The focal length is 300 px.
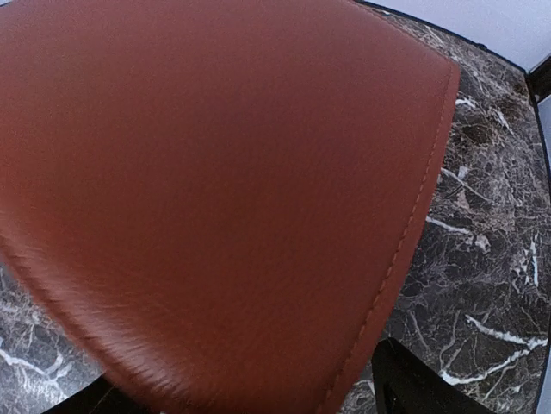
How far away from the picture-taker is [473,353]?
0.525 feet

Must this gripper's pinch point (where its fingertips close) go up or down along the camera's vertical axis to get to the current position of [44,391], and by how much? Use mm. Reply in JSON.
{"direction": "down", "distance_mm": 78}

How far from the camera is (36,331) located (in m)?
0.150

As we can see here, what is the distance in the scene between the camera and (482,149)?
200 millimetres

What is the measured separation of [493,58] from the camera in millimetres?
232

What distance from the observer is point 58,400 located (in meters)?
0.139

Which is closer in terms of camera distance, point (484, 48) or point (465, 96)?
point (465, 96)

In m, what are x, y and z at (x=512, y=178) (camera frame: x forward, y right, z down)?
(0.195, 0.214, -0.026)

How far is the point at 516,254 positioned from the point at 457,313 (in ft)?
0.260

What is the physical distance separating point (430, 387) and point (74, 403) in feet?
0.300

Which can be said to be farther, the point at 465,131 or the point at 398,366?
the point at 465,131

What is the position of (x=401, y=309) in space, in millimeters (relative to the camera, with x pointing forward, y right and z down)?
(167, 85, 64)

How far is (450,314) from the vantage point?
0.167m

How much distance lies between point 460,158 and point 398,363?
7.24 inches

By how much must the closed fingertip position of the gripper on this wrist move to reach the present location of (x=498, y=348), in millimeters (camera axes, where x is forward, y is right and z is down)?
(67, 178, 56)

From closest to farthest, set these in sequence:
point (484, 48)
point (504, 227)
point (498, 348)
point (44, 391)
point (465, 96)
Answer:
point (44, 391)
point (498, 348)
point (504, 227)
point (465, 96)
point (484, 48)

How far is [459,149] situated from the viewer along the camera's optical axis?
19.8 cm

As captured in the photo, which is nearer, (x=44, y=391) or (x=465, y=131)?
(x=44, y=391)

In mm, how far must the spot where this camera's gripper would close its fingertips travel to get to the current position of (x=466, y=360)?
166

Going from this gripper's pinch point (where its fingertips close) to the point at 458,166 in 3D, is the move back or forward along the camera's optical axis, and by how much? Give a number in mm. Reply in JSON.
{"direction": "forward", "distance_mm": 100}

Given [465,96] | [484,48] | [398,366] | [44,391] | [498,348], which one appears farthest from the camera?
[484,48]

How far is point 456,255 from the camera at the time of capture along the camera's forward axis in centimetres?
17.7

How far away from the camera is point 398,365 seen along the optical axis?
0.255 ft

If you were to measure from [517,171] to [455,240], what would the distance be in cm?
10.9

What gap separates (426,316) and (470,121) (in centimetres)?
16.7

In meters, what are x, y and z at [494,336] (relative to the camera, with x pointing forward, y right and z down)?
(0.163, 0.172, 0.098)

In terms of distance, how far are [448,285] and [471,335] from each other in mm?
45
